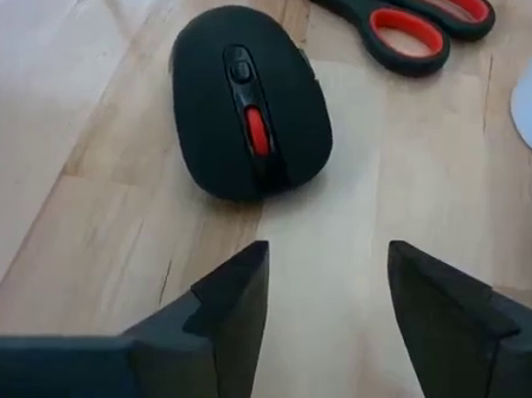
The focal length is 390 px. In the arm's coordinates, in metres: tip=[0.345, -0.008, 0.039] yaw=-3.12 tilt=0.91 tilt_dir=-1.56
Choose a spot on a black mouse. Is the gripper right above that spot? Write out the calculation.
Black mouse: at (251, 101)
Spot straight below the gripper: (320, 297)
Gap right in the image ≈ -0.026 m
Gap up in the image ≈ 0.064 m
Image right, in the arm's axes = (cos(yaw), sin(yaw)) = (cos(-3.12), sin(-3.12)) = (-1.000, -0.022)
Image up, in the arm's axes = (-sin(yaw), cos(yaw)) = (0.022, -1.000)
Move = gap right * image right + gap up * image up = -0.026 * (-1.000, -0.022) + 0.064 * (0.022, -1.000) = (0.027, -0.063) m
Target = tip + move = (0.345, -0.008) + (0.027, -0.063) = (0.372, -0.071) m
Length of the move = sqrt(0.027^2 + (-0.063)^2) = 0.069 m
Lined up (within 0.02 m)? 0.069 >= 0.02, so no
